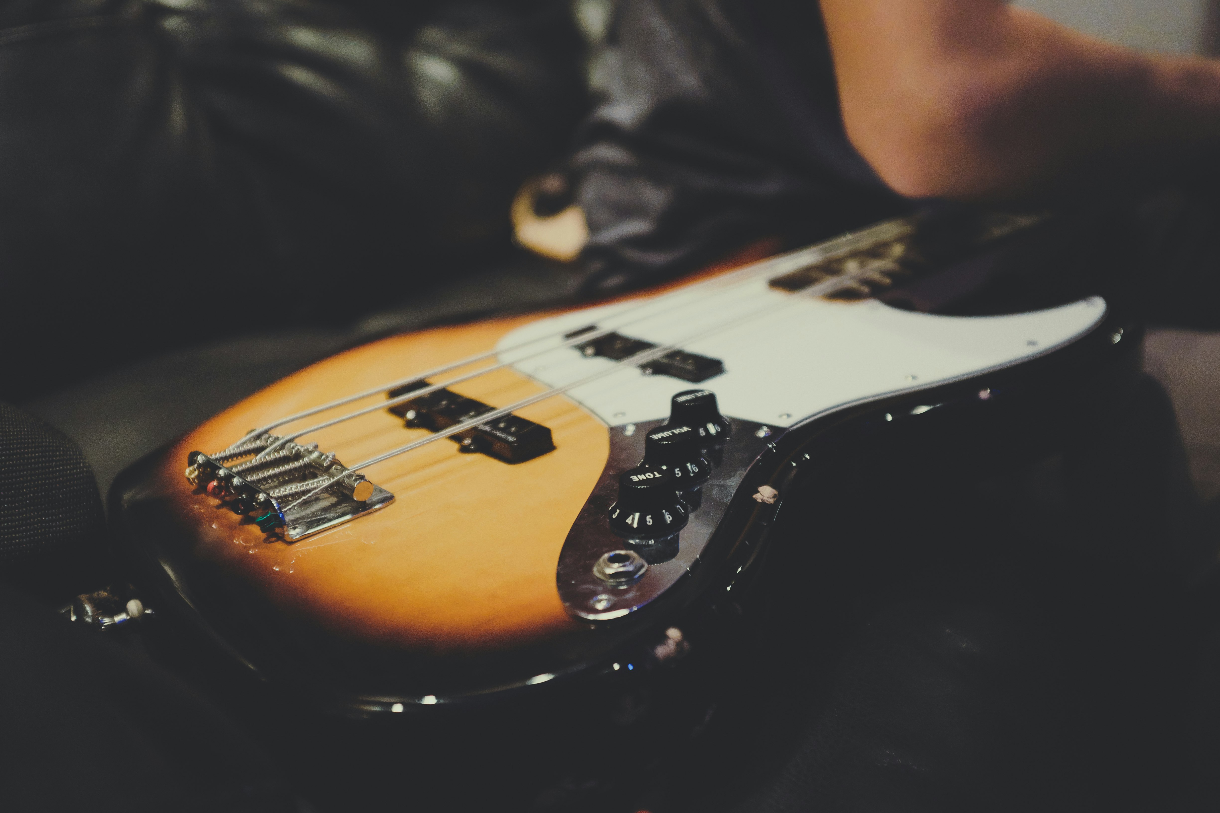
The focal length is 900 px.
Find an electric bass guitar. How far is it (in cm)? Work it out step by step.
Location: (587, 463)
Endpoints: (148, 602), (1114, 303)
Size in the image = sqrt((1114 - 148)^2 + (602 - 303)^2) = 1011 px
Physical size ≈ 39.1 cm
Distance from the camera = focal length * physical size / size in the image = 900 * 39.1 / 1011 = 34.8 cm
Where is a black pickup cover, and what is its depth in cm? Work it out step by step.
Location: (480, 437)
Endpoints: (389, 395), (549, 450)
Size in the image = sqrt((549 - 389)^2 + (450 - 395)^2) = 169 px
Physical size ≈ 6.8 cm
Distance from the camera = focal length * physical size / size in the image = 900 * 6.8 / 169 = 36.2 cm
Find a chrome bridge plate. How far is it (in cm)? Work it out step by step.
Location: (286, 485)
Endpoints: (188, 468), (393, 500)
Size in the image = sqrt((393 - 188)^2 + (500 - 468)^2) = 207 px
Physical size ≈ 7.6 cm
Distance from the camera = focal length * physical size / size in the image = 900 * 7.6 / 207 = 33.0 cm
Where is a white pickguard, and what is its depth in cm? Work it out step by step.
Location: (792, 351)
Endpoints: (504, 356), (1104, 312)
Size in the image = sqrt((1104 - 504)^2 + (356 - 312)^2) = 602 px
Physical size ≈ 28.2 cm
Distance from the camera = focal length * physical size / size in the image = 900 * 28.2 / 602 = 42.2 cm
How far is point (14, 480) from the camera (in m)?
0.312
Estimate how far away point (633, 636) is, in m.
0.259
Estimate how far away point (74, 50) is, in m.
0.542
